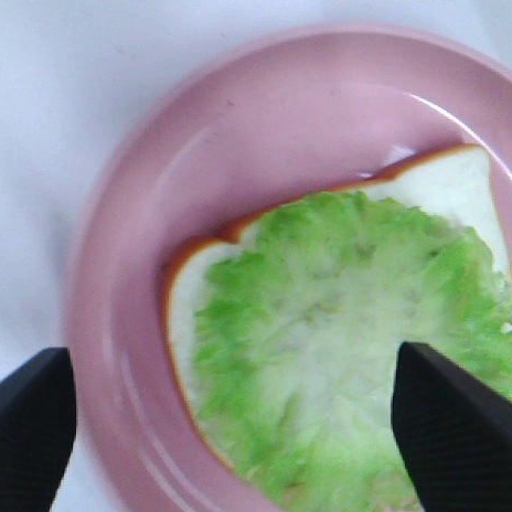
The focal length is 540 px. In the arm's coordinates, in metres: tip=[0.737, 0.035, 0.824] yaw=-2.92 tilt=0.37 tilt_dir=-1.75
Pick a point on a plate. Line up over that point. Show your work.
Plate: pixel (305, 110)
Spot straight below the gripper: (201, 330)
Offset right in the picture ≈ 0.039 m
Offset up in the picture ≈ 0.077 m
Picture right, in the arm's axes = (cos(yaw), sin(yaw)) = (cos(-2.92), sin(-2.92)) = (-0.976, -0.220)
Picture up, in the arm's axes = (-sin(yaw), cos(yaw)) = (0.220, -0.976)
Move = offset right × picture right + offset up × picture up = 0.039 × (-0.976, -0.220) + 0.077 × (0.220, -0.976) = (-0.021, -0.084) m
New position = tip + move = (0.737, 0.035) + (-0.021, -0.084) = (0.716, -0.049) m
Distance to move = √((-0.021)² + (-0.084)²) = 0.087 m
Already lined up (within 0.02 m)? 0.087 ≥ 0.02, so no
